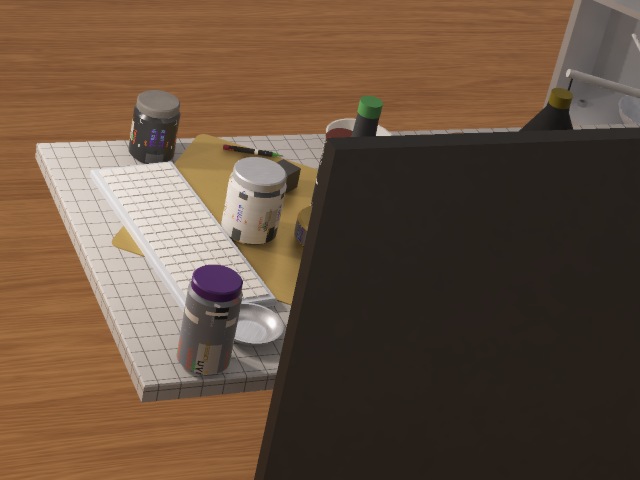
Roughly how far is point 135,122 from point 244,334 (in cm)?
45.1

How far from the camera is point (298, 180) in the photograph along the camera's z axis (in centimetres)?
246.7

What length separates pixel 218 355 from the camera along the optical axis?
6.682ft

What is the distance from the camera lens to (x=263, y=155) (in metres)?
2.531

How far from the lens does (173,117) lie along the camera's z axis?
242.4 cm

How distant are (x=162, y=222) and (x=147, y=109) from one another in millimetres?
199

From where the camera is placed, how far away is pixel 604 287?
1.649 metres

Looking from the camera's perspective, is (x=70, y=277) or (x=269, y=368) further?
(x=70, y=277)

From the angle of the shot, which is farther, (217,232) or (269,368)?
(217,232)

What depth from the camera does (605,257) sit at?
1625 millimetres

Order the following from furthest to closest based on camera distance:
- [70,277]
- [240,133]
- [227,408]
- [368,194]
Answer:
[240,133] → [70,277] → [227,408] → [368,194]

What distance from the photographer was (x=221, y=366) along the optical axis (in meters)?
2.052

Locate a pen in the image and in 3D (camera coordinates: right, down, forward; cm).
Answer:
[250, 151], at (-10.7, -13.7, 252.7)

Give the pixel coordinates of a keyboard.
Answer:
[174,228]

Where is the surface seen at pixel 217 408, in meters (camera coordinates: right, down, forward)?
(-0.210, 0.345, 3.346)

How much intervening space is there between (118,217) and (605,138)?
95.8 cm

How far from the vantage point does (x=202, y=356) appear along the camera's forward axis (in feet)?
6.668

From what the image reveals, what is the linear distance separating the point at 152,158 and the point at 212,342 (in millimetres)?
502

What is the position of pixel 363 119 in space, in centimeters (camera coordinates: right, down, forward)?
(5.6, -15.5, 209.7)
